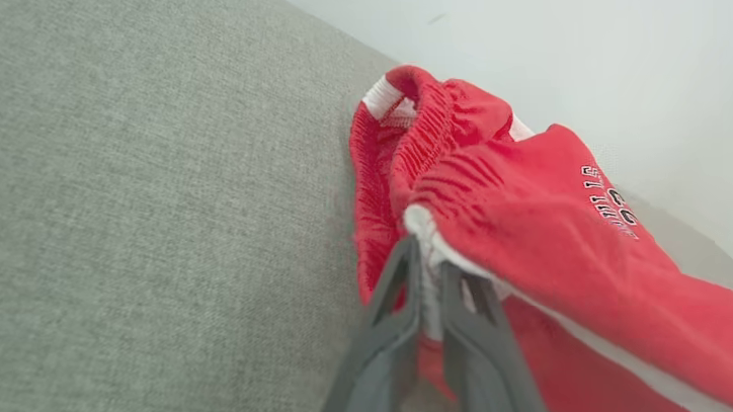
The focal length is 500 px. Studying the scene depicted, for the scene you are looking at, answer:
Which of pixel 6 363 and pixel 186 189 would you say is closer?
pixel 6 363

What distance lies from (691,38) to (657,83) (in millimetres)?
59

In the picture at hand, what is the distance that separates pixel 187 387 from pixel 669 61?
0.615m

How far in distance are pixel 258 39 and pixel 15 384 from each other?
195mm

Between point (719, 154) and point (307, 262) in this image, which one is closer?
point (307, 262)

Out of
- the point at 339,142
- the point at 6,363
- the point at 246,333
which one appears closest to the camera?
the point at 6,363

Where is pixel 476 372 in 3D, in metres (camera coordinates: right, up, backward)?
(0.016, -0.025, -0.071)

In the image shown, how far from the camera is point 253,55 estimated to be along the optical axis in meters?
0.247

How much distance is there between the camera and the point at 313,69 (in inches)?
10.67

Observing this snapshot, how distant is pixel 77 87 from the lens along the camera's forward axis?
0.177m

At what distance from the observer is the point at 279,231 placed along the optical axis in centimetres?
18.0

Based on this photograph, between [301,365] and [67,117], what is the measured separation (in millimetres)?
108

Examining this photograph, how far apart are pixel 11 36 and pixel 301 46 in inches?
5.51

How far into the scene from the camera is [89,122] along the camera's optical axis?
169 mm

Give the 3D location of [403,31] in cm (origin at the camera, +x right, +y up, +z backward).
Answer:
(3.9, 17.9, -51.6)

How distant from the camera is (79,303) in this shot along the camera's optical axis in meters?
0.133

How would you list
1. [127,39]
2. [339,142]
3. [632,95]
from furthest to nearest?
[632,95]
[339,142]
[127,39]

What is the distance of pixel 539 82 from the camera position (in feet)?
1.835

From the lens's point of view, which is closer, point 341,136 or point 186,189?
point 186,189

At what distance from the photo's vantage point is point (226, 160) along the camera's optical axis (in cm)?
18.9

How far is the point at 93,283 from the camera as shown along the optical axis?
0.138 meters

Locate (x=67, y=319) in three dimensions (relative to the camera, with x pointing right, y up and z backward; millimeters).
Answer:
(-75, -29, -129)

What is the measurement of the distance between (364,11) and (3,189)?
41.6 cm
